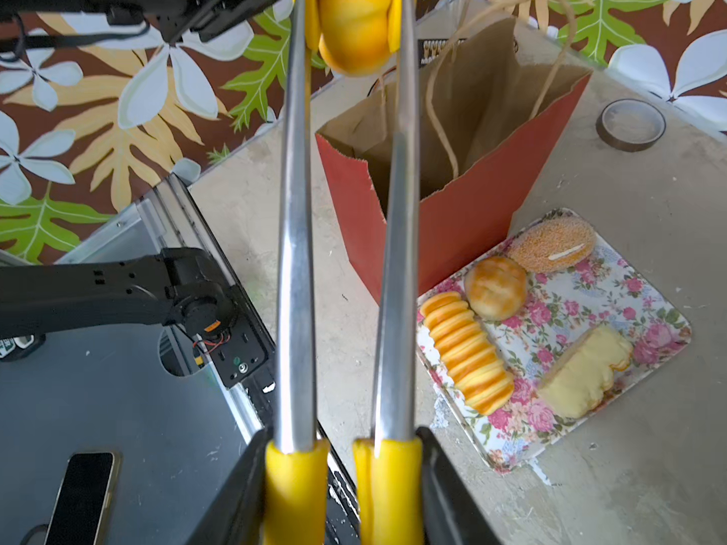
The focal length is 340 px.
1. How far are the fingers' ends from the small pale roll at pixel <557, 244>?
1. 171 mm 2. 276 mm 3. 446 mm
3
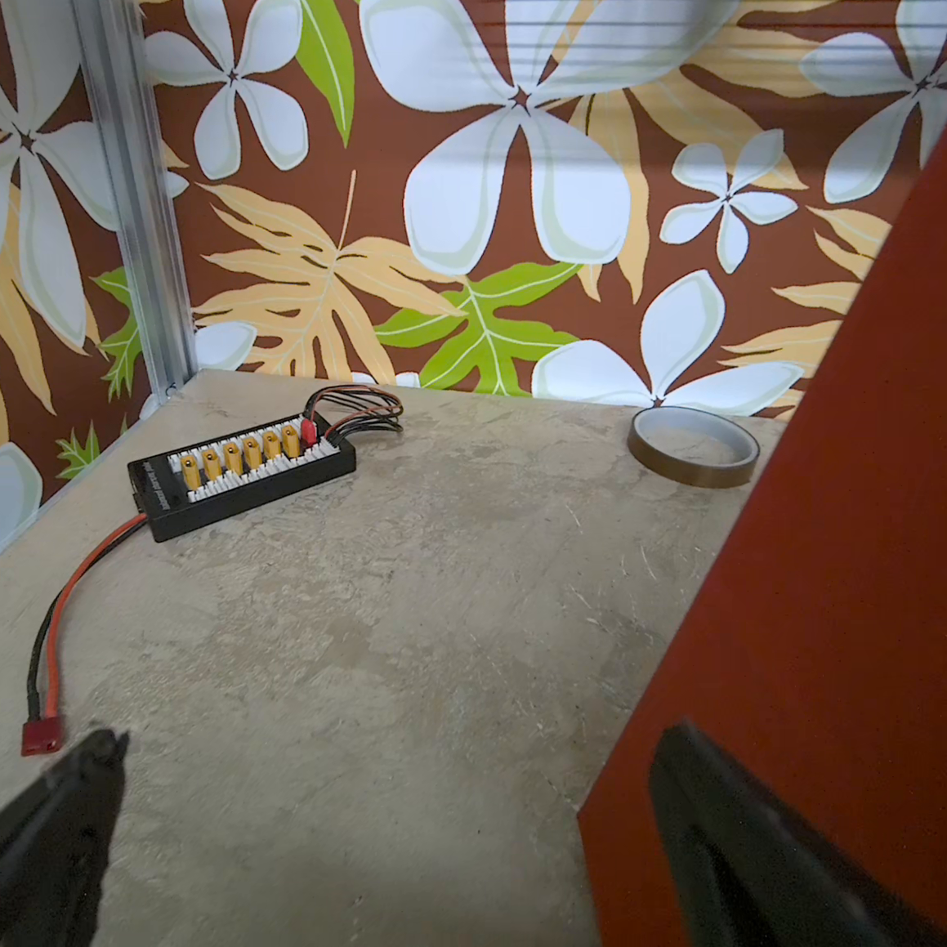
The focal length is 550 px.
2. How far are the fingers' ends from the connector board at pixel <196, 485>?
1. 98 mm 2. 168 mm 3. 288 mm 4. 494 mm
3
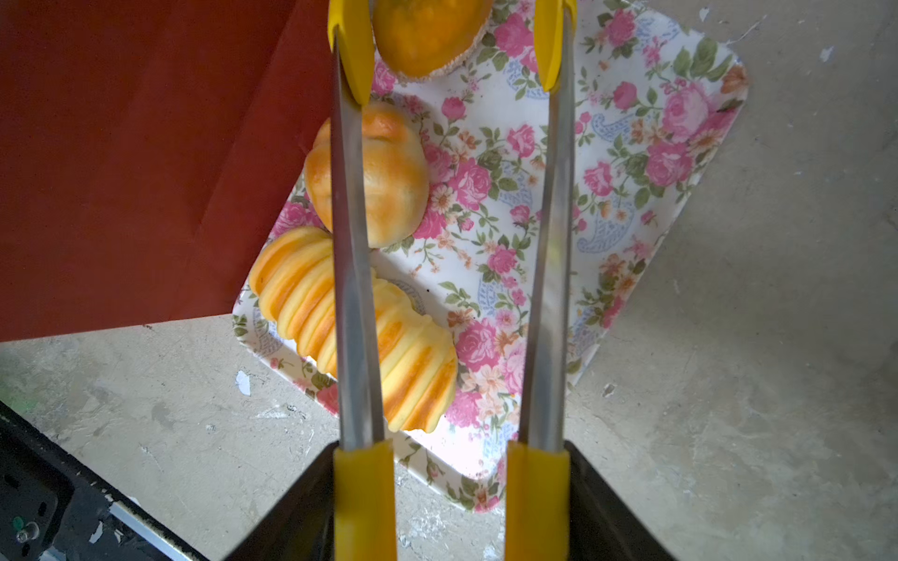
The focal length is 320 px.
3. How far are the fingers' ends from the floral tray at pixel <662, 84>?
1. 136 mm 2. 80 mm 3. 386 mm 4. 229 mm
4
